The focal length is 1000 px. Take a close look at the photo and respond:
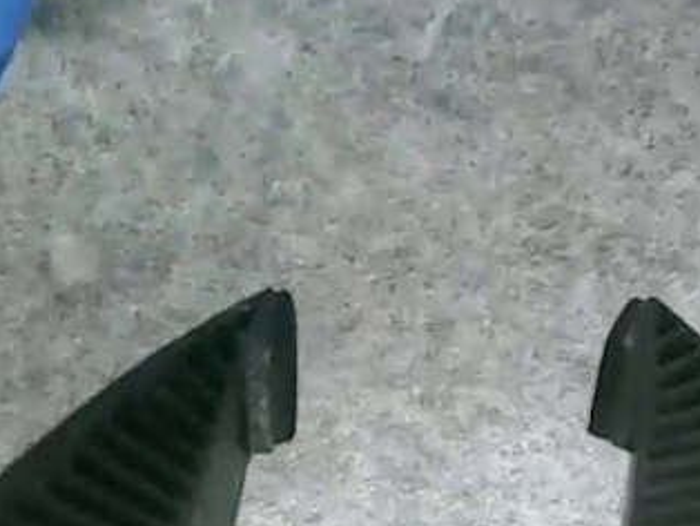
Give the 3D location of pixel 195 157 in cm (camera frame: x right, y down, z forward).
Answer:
(-2.7, -1.8, 17.2)

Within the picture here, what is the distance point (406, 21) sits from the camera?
159 mm

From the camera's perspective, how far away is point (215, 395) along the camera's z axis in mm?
114

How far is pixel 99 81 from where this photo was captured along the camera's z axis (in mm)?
165

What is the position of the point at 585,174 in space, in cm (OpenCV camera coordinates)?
(4.1, -1.5, 17.2)

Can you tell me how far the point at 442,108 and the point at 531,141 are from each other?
1.7 centimetres

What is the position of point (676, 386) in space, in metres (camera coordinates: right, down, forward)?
(0.036, 0.014, 0.112)

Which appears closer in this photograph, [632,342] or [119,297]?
[632,342]

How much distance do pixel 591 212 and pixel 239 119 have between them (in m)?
0.064

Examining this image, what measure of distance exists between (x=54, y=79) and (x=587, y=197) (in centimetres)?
9.3

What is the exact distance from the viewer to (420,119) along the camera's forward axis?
0.549 ft

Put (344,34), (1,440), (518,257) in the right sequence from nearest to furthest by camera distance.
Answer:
(344,34) < (518,257) < (1,440)

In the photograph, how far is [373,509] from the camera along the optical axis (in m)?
0.212

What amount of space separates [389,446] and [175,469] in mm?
105

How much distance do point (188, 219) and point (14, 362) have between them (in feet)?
0.152

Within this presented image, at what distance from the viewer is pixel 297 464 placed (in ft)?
0.677

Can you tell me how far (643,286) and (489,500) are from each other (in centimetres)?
5.7

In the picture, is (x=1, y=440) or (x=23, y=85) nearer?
(x=23, y=85)

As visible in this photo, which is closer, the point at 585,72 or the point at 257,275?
the point at 585,72

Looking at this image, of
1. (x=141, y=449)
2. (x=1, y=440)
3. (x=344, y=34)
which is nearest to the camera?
(x=141, y=449)

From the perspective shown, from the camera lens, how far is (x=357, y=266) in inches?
7.18

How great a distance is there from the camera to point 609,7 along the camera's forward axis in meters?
0.157

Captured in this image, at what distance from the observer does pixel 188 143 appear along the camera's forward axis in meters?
0.171
